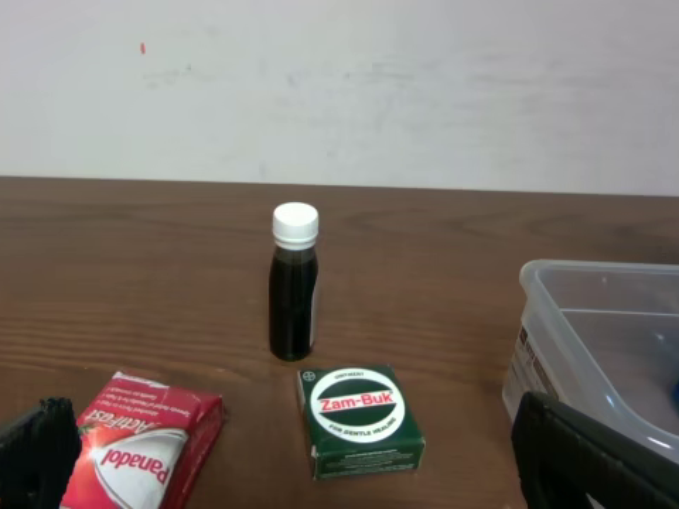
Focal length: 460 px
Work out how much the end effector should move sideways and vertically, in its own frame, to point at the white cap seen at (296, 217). 0.008 metres to the right, then 0.034 metres down.
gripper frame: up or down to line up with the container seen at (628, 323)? Down.
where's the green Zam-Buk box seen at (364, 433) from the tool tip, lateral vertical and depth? 0.046 metres to the right, then 0.133 metres down, then 0.119 metres forward.
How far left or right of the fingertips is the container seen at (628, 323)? 0.216 metres to the right.
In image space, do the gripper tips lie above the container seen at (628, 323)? Nope.
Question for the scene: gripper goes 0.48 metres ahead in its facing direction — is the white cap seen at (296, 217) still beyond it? Nope.
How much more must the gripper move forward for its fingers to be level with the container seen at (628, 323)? 0.167 metres.
